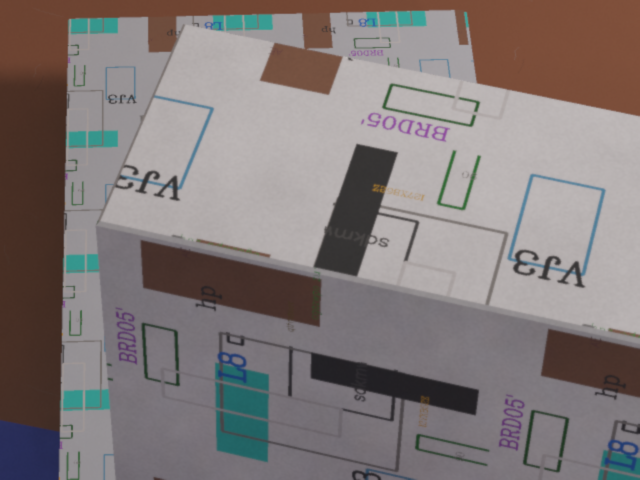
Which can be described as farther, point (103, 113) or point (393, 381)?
point (103, 113)

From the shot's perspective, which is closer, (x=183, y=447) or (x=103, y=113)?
(x=183, y=447)

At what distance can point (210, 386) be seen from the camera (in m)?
0.496

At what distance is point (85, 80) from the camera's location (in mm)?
765

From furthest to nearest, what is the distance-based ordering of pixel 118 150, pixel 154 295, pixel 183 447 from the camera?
pixel 118 150 → pixel 183 447 → pixel 154 295

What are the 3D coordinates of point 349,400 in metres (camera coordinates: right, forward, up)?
(0.006, 0.487, -0.034)

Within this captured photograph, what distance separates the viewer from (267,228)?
0.464 meters

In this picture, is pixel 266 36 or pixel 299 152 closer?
pixel 299 152

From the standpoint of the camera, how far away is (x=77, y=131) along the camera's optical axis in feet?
2.458

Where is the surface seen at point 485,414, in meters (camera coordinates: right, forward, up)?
(0.035, 0.478, -0.037)

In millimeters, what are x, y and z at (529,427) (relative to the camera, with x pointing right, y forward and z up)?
(44, 478, -39)

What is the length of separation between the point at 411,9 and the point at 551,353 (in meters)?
0.391

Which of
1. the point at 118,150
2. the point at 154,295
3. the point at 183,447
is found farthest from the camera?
the point at 118,150

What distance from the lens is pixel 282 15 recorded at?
2.582ft

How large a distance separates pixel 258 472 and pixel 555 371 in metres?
0.086

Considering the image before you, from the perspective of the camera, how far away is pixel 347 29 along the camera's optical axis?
783mm

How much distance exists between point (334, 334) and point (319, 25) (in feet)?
1.072

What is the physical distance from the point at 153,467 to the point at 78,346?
17.1 cm

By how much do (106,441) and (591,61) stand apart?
0.824 feet

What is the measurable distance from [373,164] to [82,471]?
0.218 m

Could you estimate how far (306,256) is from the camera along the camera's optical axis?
0.460 meters

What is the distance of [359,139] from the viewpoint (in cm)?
48.1

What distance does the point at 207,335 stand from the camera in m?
0.483
